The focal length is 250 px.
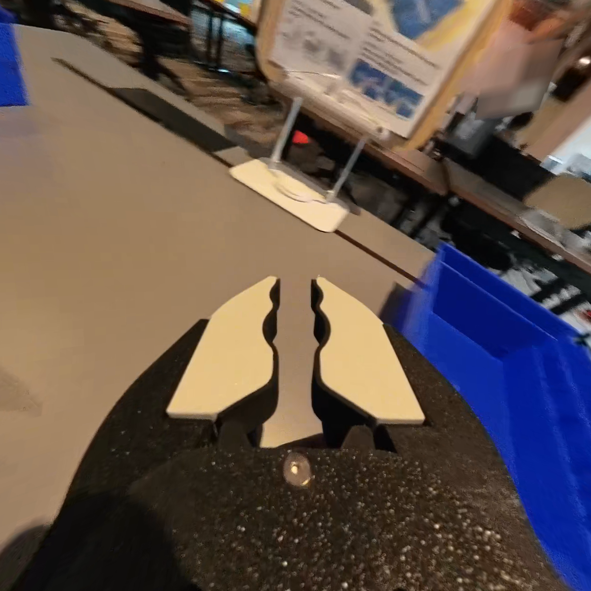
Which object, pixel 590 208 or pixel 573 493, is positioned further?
pixel 590 208

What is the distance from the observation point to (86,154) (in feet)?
1.16

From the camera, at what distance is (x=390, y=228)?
1.919 feet

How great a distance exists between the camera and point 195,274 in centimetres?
29.0

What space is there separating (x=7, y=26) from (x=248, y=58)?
6.28 meters

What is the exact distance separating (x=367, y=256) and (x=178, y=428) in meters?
0.45

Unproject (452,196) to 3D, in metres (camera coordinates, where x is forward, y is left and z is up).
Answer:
(1.615, -1.026, 0.643)

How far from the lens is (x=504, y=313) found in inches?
14.58

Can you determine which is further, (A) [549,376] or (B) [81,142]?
(B) [81,142]

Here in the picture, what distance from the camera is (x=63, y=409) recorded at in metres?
0.17

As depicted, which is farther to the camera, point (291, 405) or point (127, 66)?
point (127, 66)

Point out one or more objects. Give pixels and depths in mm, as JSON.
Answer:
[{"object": "blue bin", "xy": [495, 351], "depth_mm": 401}, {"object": "sign board", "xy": [287, 191], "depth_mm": 492}]

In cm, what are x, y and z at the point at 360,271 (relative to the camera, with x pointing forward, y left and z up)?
(42.4, -11.1, 4.1)

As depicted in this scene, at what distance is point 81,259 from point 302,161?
2.97 m

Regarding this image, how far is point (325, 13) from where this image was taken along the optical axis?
0.39 m

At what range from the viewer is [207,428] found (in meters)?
0.06

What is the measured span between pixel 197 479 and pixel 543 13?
7.87 m

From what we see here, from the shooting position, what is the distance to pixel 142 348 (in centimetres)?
21.8
